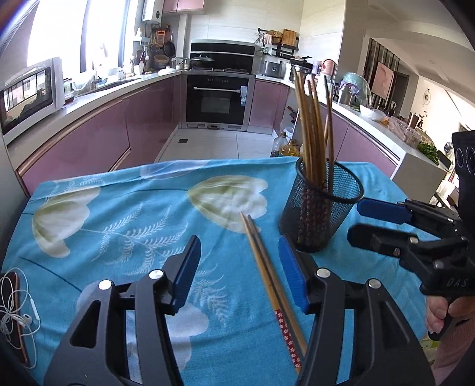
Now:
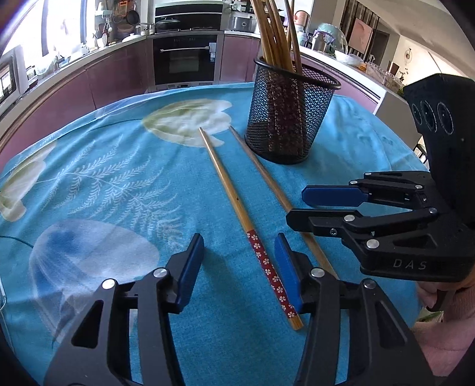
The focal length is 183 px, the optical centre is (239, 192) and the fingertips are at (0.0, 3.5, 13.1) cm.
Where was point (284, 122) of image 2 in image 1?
[313, 220]
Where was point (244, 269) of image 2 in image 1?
[270, 335]
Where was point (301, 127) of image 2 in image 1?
[326, 225]
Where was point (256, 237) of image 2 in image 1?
[281, 314]
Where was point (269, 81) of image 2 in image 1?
[306, 192]
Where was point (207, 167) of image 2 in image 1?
[247, 253]
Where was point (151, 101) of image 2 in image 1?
[195, 172]
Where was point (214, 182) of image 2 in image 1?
[253, 268]
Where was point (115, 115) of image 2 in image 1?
[160, 179]
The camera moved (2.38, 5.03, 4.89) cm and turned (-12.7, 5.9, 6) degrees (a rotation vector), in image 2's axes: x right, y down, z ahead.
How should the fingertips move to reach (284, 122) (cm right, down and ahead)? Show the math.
In image 1: (313, 220)
Lens distortion: too large to triangulate
Depth ≈ 16.0 cm
Right of the camera ≈ 4.3 cm
Down from the camera ≈ -6.5 cm
From the fingertips = (right, down, depth) − fingertips = (4.3, -6.5, 16.0) − (0.0, 3.5, 13.1) = (4.3, -10.0, 2.9) cm
Between the fingers? no
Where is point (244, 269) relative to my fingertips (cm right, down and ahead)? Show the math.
In image 1: (270, 335)
Lens distortion: too large to triangulate
Depth ≈ 11.9 cm
Right of the camera ≈ 0.4 cm
Down from the camera ≈ 5.4 cm
From the fingertips = (right, down, depth) − fingertips = (0.4, 5.4, 11.9) − (0.0, 3.5, 13.1) = (0.4, 1.9, -1.2) cm
Between the fingers? maybe
